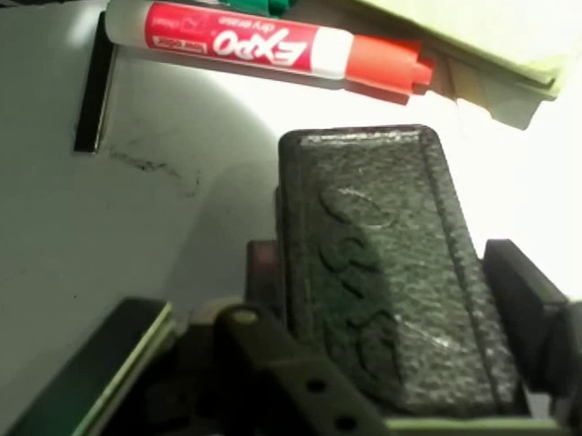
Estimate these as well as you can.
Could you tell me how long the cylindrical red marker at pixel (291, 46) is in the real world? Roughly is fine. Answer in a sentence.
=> End to end, the cylindrical red marker at pixel (291, 46) spans about 12 centimeters.
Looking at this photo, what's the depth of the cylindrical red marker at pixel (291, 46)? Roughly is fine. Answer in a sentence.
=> Measured from the camera, the cylindrical red marker at pixel (291, 46) is 22 centimeters away.
